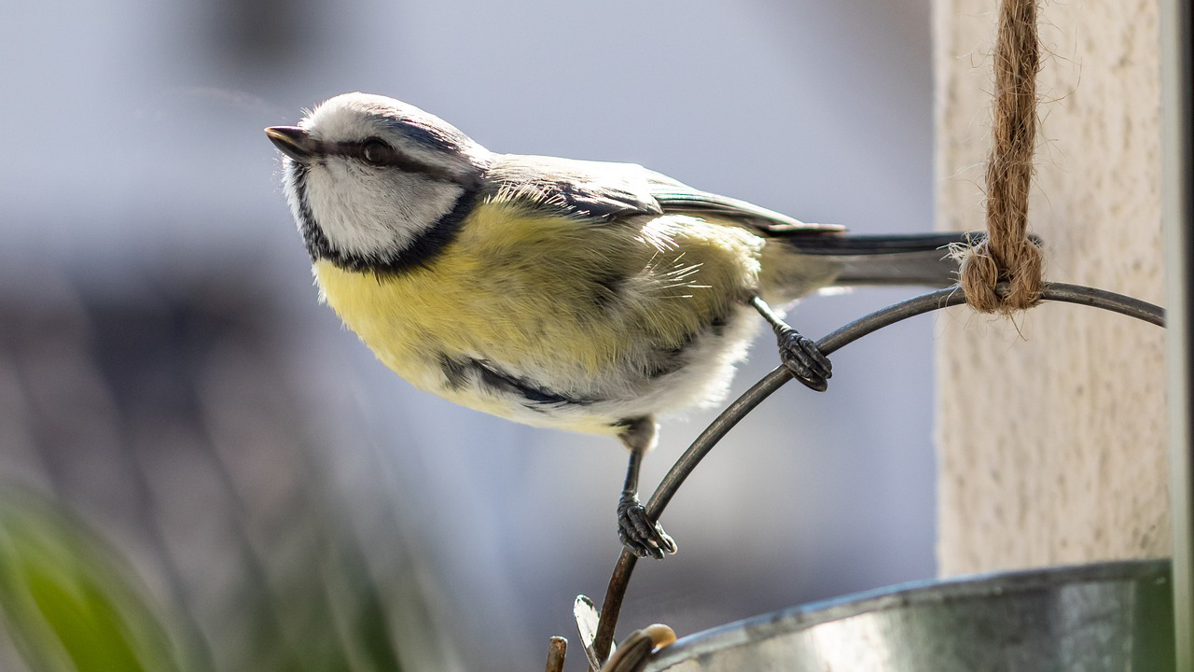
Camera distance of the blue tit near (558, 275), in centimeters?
23.3
